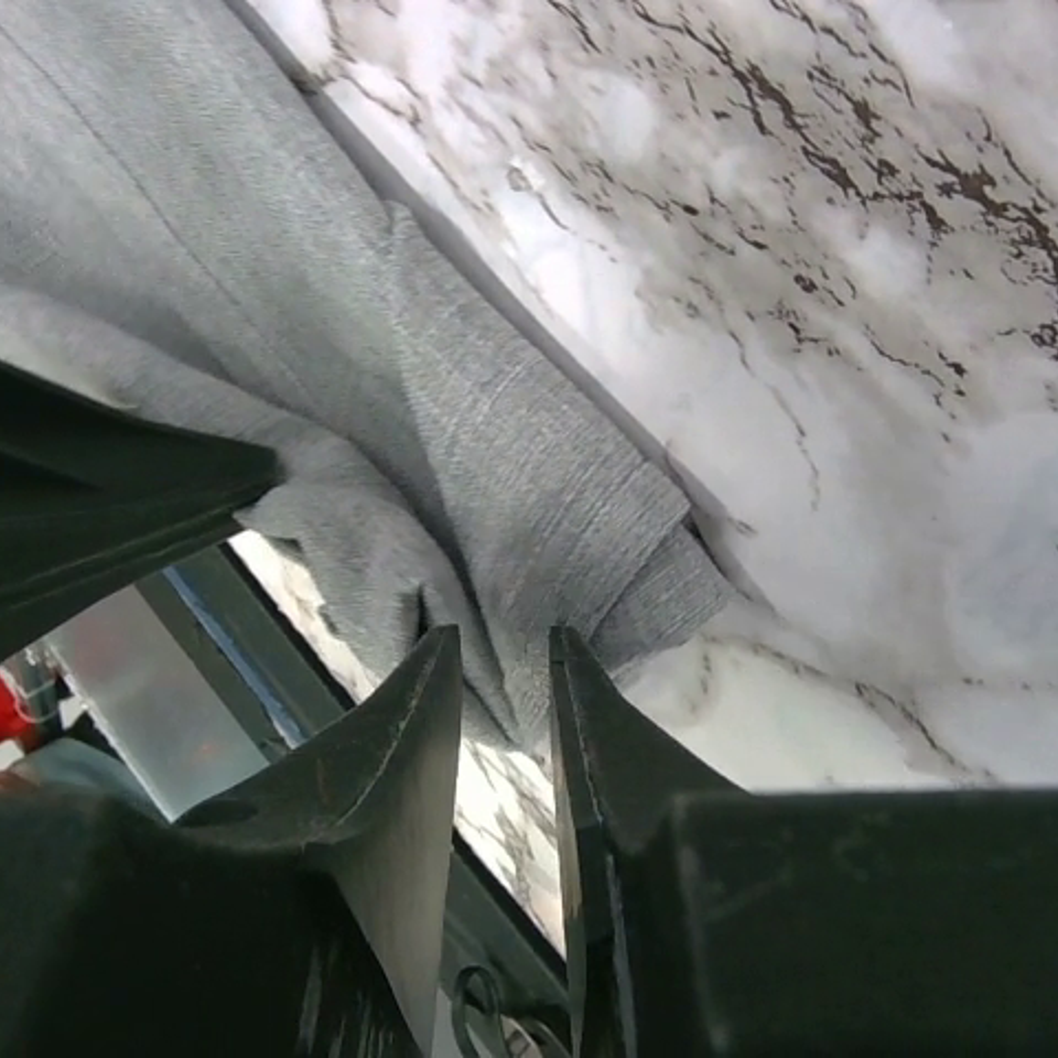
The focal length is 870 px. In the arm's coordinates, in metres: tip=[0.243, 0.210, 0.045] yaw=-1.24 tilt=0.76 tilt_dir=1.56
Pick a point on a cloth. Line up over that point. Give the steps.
Cloth: at (139, 225)
Spot straight below the gripper: (550, 612)
Error right in the image ≈ -0.137 m
Error up in the image ≈ 0.041 m
Image right, in the arm's axes = (cos(yaw), sin(yaw)) = (cos(-1.24), sin(-1.24)) = (0.325, -0.946)
Image up, in the arm's axes = (-sin(yaw), cos(yaw)) = (0.946, 0.325)
Move = error right × image right + error up × image up = -0.137 × (0.325, -0.946) + 0.041 × (0.946, 0.325) = (-0.006, 0.143) m
New position = tip + move = (0.243, 0.210) + (-0.006, 0.143) = (0.237, 0.353) m
Length of the move = √((-0.006)² + 0.143²) = 0.143 m
Lined up already (within 0.02 m)? 0.143 ≥ 0.02, so no
